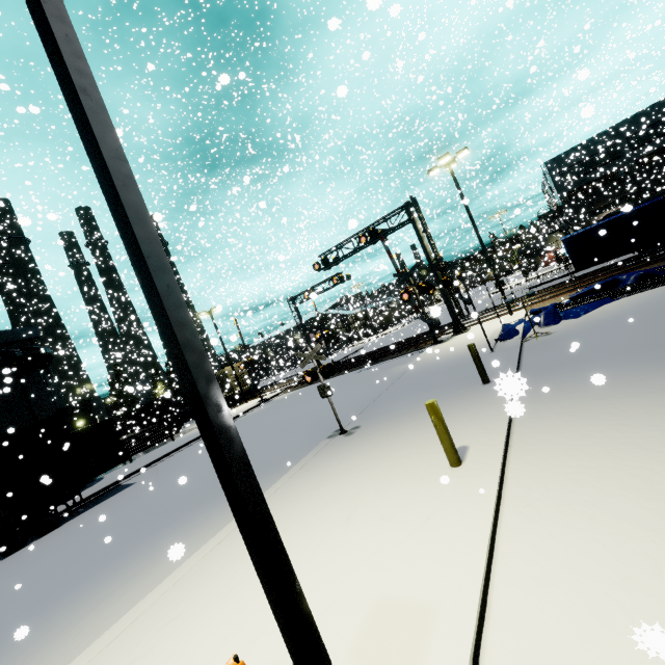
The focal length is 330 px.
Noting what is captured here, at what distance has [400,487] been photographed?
5.65 meters

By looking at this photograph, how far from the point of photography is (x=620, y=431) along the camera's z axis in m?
4.99

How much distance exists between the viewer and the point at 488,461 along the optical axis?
5352 mm

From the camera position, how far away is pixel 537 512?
410 cm

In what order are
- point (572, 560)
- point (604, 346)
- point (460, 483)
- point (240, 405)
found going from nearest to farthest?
point (572, 560) → point (460, 483) → point (604, 346) → point (240, 405)

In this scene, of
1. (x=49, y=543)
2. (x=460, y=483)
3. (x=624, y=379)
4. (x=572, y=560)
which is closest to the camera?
(x=572, y=560)

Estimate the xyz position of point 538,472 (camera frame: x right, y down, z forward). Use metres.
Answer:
(3.00, 2.03, 4.83)

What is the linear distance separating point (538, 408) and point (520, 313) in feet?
46.2

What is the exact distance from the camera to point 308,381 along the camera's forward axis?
1023 centimetres

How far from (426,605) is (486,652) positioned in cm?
61

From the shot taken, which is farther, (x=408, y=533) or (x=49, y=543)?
(x=49, y=543)

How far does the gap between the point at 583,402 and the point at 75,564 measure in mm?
13162

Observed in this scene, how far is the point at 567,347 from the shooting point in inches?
392

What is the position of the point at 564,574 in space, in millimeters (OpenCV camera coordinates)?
(2232, 2322, 3195)

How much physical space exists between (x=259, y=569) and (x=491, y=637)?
2.22 m

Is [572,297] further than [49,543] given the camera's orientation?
Yes

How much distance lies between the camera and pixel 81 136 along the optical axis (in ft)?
7.87

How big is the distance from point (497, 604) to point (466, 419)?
14.7 ft

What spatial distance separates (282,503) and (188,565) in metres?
1.92

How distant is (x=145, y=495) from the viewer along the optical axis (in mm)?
13680

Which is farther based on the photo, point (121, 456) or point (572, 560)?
point (121, 456)

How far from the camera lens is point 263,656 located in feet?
11.4

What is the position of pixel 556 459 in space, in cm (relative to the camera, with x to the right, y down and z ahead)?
(334, 190, 496)
